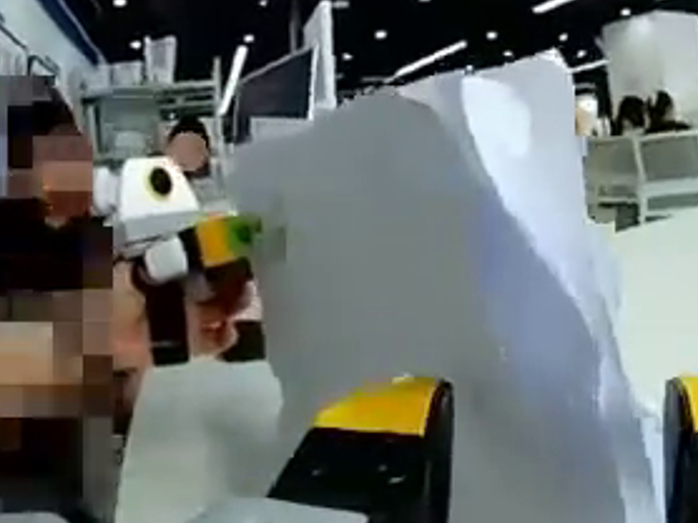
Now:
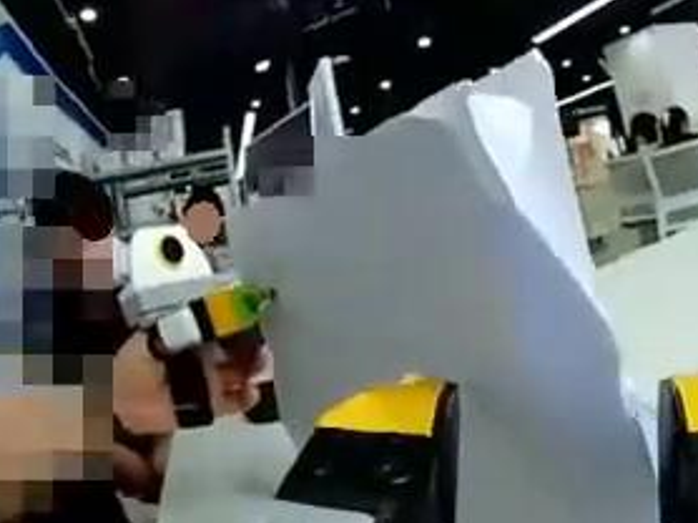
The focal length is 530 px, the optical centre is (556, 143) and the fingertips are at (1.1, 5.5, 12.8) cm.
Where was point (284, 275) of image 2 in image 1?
[286, 208]
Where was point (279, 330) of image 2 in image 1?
[271, 275]
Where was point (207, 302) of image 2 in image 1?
[197, 232]
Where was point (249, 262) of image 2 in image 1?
[244, 197]
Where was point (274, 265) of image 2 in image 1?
[274, 199]
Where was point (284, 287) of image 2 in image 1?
[286, 219]
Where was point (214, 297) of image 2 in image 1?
[205, 227]
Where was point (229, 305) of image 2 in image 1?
[220, 235]
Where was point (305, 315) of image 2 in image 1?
[304, 258]
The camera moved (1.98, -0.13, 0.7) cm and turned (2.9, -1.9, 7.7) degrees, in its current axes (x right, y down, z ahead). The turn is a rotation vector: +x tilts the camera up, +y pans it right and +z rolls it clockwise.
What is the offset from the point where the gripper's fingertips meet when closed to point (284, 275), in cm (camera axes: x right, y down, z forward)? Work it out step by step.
Same point in image 1: (286, 208)
Lens distortion: too large to triangulate
Depth by eye ~ 23.4 cm
Right of the camera ~ -13.5 cm
Down from the camera ~ 6.6 cm
Offset = (right, down, depth) - fingertips = (-13.5, 6.6, 23.4) - (1.1, 5.5, 12.8) = (-14.6, 1.1, 10.6) cm
Between the fingers? no
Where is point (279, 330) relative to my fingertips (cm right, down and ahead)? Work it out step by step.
Same point in image 1: (271, 275)
Lens distortion: too large to triangulate
Depth by eye ~ 25.4 cm
Right of the camera ~ -15.4 cm
Down from the camera ~ 10.5 cm
Offset = (right, down, depth) - fingertips = (-15.4, 10.5, 25.4) - (1.1, 5.5, 12.8) = (-16.5, 5.0, 12.6) cm
Between the fingers? no
